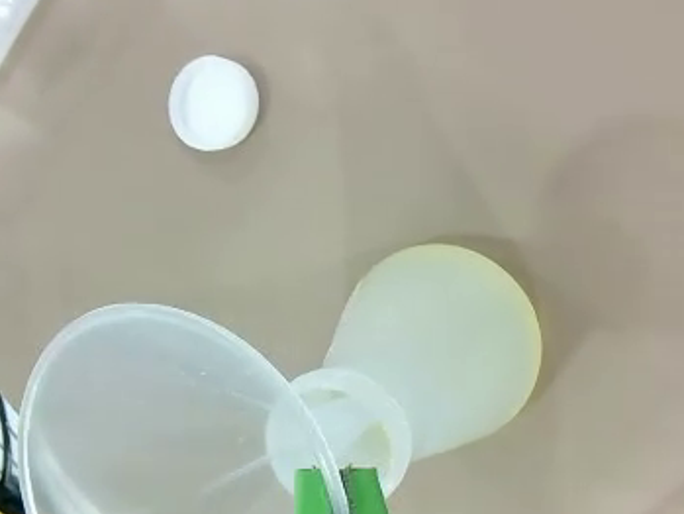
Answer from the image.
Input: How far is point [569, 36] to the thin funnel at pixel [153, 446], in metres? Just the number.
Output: 0.277
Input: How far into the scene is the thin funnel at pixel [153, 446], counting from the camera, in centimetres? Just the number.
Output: 17.6
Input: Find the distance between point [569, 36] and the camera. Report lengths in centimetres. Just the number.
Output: 33.3
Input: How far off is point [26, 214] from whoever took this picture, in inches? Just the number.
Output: 18.3
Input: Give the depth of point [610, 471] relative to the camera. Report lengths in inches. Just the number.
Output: 13.6
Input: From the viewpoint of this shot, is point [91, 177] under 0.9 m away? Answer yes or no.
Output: yes
